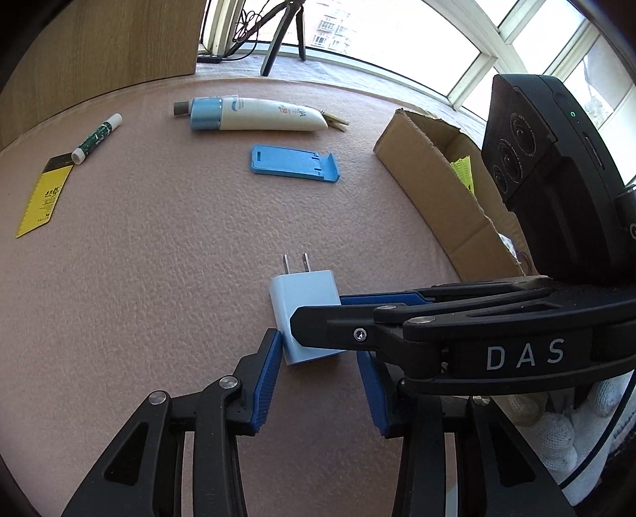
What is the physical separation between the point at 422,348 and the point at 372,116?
0.382m

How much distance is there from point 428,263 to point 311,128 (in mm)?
181

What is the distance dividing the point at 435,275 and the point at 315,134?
0.636 feet

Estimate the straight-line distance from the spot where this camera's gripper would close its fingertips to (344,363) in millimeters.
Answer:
29

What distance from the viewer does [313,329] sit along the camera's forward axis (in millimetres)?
106

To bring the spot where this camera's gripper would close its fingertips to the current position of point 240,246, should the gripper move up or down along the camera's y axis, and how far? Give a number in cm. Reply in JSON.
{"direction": "up", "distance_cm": 5.1}

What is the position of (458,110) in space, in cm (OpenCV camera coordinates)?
(60.9, -70.3, 76.8)

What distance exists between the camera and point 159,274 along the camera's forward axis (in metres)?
0.126

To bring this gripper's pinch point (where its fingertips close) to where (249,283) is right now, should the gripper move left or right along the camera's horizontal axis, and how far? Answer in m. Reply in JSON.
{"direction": "left", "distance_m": 0.042}

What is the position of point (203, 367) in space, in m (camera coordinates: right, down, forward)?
(-0.062, 0.051, 0.113)

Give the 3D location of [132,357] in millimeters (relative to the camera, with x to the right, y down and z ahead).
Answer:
(-103, 47, 99)

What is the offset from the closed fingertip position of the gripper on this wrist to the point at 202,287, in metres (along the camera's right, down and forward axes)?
(-0.068, -0.025, 0.002)

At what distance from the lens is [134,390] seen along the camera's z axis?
0.302 ft

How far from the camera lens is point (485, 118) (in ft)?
3.122

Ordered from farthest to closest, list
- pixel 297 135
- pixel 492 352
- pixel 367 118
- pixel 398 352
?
pixel 367 118 > pixel 297 135 > pixel 398 352 > pixel 492 352

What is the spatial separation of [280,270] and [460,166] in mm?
229

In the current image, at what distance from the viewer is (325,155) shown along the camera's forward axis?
0.228 meters

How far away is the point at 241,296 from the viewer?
0.139 m

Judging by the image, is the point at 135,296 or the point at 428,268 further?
the point at 428,268

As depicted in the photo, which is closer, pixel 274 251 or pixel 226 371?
pixel 226 371

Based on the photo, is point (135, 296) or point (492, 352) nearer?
point (492, 352)

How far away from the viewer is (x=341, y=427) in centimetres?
12.2

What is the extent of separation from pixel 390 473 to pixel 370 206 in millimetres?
214

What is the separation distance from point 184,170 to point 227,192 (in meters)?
0.046

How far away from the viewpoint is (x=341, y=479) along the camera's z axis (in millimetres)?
106

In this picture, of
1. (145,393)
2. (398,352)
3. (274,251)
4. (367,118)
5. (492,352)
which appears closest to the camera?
(492,352)

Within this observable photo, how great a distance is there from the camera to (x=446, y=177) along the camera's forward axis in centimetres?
19.2
